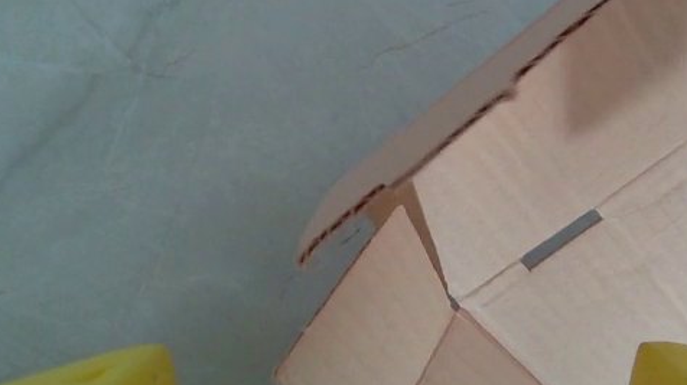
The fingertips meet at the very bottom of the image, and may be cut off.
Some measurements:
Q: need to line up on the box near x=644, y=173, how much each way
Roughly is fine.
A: 0.05m to the right / 0.02m up
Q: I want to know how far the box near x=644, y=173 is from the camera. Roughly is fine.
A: approximately 0.12m
